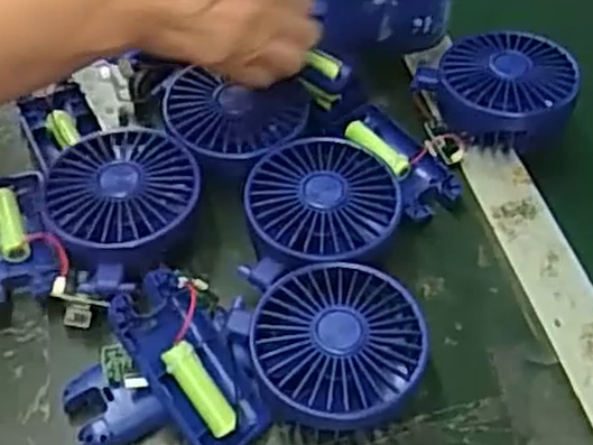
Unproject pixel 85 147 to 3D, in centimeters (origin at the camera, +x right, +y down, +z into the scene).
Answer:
(-12.3, -4.4, 48.7)

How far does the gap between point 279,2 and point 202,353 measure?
0.650 ft

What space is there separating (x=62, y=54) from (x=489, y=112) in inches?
9.67

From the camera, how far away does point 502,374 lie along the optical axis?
0.43 m

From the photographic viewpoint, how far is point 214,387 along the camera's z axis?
40.8 cm

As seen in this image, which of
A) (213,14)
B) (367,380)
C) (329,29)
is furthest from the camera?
(329,29)

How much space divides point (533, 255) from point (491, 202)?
45 millimetres

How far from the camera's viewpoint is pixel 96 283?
1.461 feet

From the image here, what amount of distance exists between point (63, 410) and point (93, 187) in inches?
4.78

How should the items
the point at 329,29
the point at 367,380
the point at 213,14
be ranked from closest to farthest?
the point at 367,380, the point at 213,14, the point at 329,29

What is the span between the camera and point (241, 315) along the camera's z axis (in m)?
0.43

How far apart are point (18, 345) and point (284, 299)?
0.497ft

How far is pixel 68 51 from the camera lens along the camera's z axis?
17.32 inches

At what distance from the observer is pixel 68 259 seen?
0.46 meters

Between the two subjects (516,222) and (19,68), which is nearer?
(19,68)

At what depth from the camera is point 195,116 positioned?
1.668ft

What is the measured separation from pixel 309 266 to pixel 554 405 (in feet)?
0.48

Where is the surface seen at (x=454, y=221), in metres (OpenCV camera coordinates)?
(0.095, -0.001, 0.493)

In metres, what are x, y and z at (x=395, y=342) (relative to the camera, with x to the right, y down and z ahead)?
(0.049, 0.059, 0.404)

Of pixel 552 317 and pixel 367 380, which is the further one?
pixel 552 317

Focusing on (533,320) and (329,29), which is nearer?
(533,320)

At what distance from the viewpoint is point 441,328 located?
453 millimetres

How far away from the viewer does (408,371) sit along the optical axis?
1.303 ft
